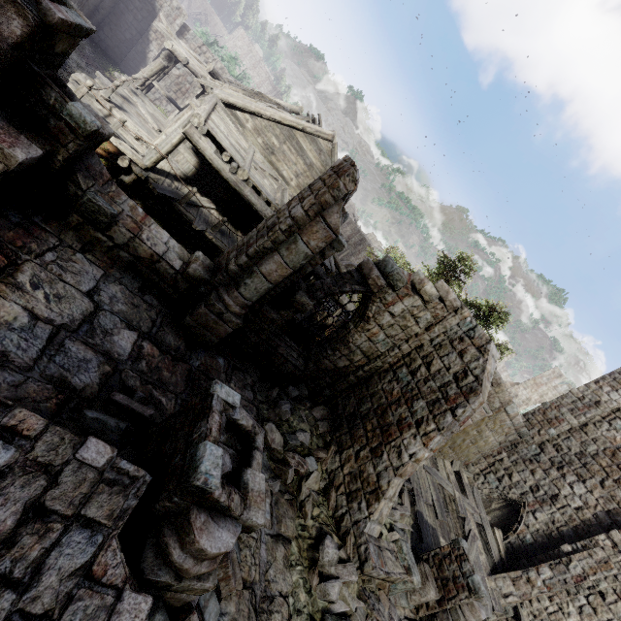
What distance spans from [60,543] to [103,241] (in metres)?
5.93

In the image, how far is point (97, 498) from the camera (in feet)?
9.37

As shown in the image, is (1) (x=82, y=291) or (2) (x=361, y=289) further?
(2) (x=361, y=289)

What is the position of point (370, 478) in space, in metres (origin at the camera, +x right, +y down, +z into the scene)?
(1.52, 4.30, 7.93)

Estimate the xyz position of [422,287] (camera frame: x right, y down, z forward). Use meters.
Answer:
(3.11, -0.63, 8.62)

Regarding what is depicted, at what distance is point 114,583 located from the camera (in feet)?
8.71

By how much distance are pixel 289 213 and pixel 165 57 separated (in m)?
13.6

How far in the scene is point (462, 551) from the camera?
9.34 metres

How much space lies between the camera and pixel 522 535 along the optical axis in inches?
508

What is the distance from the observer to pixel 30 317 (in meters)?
4.76

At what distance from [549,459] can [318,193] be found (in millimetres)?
15740

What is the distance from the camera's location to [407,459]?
769 centimetres

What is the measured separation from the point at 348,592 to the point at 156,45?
108 ft

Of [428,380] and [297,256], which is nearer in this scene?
[297,256]

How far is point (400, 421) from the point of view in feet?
27.7

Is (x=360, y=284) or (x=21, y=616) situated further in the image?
(x=360, y=284)

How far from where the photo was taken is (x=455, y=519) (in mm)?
12617

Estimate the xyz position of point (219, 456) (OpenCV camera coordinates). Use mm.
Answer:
(-1016, 1635, 3477)

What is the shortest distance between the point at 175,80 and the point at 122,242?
86.1 feet

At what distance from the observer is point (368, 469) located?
812 cm

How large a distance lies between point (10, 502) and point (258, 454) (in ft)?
8.75

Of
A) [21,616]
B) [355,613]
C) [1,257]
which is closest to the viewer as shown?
[21,616]

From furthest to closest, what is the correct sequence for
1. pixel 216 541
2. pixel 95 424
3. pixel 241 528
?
pixel 95 424 → pixel 241 528 → pixel 216 541
